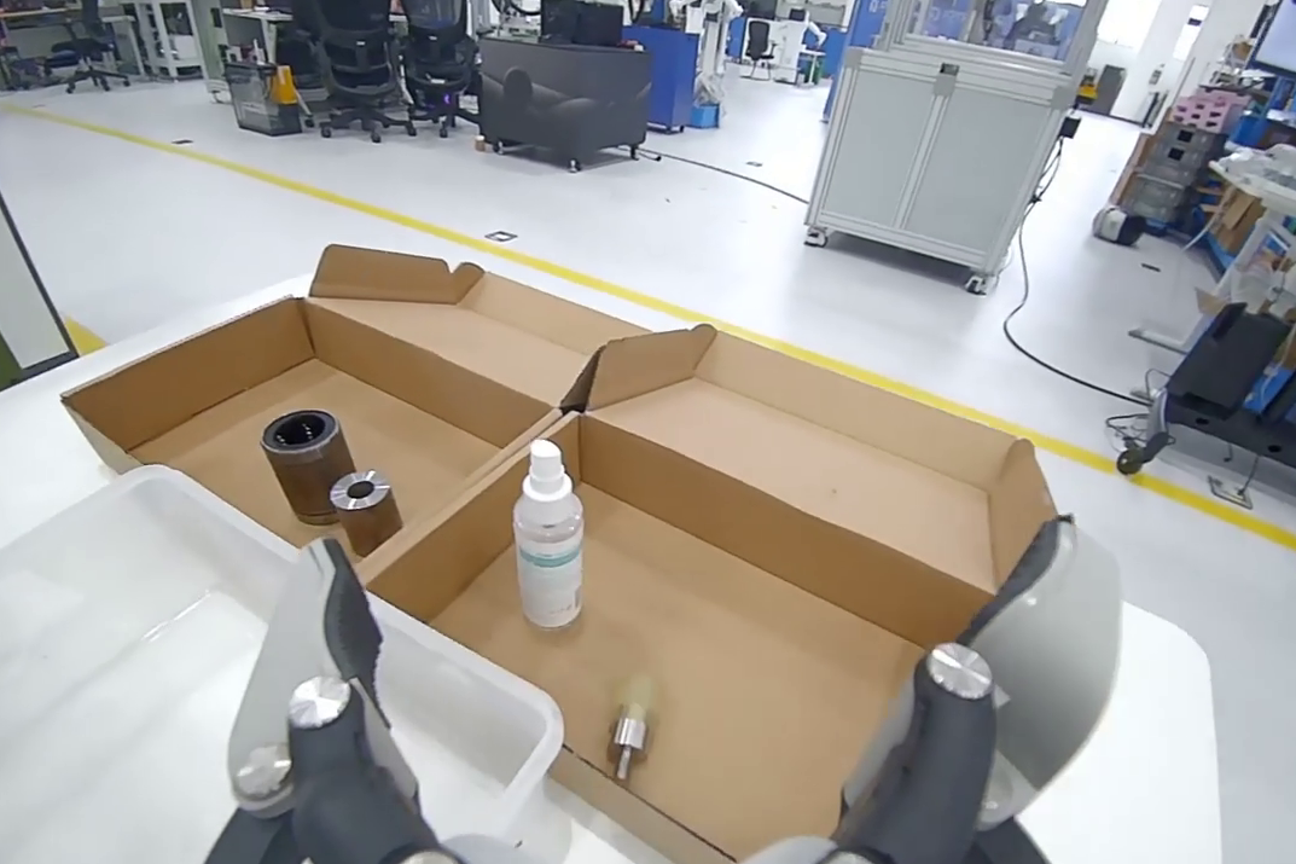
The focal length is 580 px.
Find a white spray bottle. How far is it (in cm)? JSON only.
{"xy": [548, 552], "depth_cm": 33.0}
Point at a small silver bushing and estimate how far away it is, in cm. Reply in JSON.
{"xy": [367, 506], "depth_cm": 37.9}
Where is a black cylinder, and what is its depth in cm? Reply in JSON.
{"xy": [301, 465], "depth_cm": 39.1}
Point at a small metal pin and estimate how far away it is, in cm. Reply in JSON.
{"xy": [627, 728], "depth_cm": 32.1}
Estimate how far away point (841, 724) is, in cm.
35.1
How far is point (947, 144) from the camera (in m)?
2.20
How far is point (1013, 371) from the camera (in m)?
2.03
